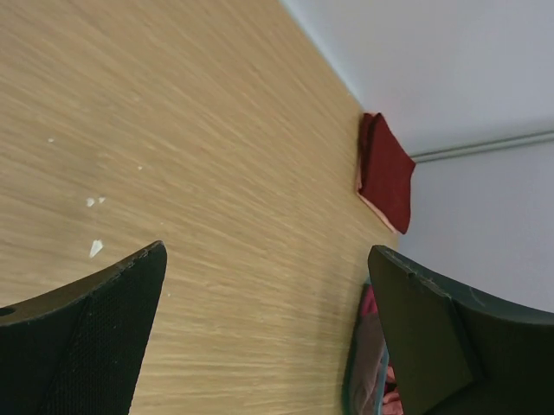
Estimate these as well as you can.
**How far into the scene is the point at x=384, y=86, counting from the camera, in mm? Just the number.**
770

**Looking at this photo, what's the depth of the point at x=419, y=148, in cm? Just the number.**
97.9

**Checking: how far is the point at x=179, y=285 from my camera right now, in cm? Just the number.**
36.6

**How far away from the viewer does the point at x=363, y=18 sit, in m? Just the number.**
0.617

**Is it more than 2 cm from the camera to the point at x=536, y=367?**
yep

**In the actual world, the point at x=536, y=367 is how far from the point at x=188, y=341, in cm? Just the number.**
36.1

